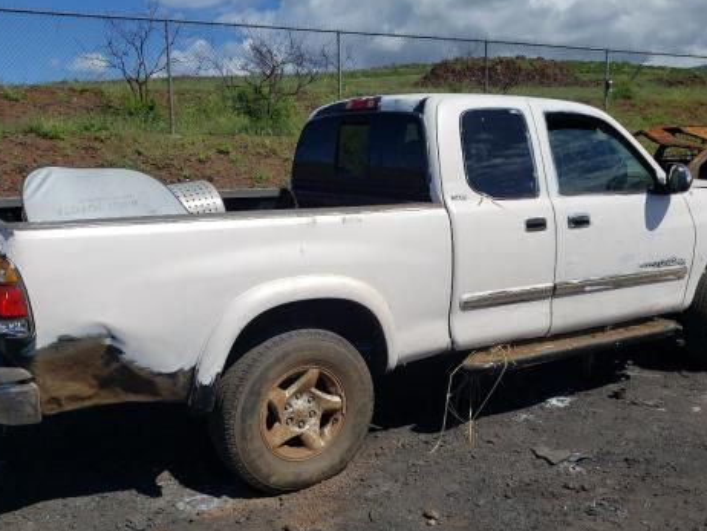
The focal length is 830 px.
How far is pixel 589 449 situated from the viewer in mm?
4523

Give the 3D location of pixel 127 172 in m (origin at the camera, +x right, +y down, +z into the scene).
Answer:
(-1.18, -0.49, 4.34)

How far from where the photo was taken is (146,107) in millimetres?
15191

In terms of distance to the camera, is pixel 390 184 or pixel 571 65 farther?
pixel 571 65

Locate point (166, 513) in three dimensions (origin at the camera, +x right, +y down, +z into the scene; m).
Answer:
(-0.88, 1.16, 3.80)

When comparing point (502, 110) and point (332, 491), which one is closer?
point (332, 491)

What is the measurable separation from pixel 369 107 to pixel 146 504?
258 cm

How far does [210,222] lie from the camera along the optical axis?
3580 mm

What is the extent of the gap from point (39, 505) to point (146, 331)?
115cm

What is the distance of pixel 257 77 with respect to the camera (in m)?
16.2

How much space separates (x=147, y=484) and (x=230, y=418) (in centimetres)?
76

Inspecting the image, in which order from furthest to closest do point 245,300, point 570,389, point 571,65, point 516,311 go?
point 571,65 → point 570,389 → point 516,311 → point 245,300

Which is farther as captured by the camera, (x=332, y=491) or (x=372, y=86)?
(x=372, y=86)

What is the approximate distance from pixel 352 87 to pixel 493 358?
2630 centimetres

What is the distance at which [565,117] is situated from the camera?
5.02 meters

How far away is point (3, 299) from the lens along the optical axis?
3.25m

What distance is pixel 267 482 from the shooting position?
385 centimetres

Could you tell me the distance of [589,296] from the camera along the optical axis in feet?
16.2

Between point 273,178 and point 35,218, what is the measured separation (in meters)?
8.95

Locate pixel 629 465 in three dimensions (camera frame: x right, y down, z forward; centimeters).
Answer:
(144, 105, 428)

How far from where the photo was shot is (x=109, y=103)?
1875cm

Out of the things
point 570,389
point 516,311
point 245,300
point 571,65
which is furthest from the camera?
point 571,65

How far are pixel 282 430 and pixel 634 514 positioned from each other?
1.67 metres
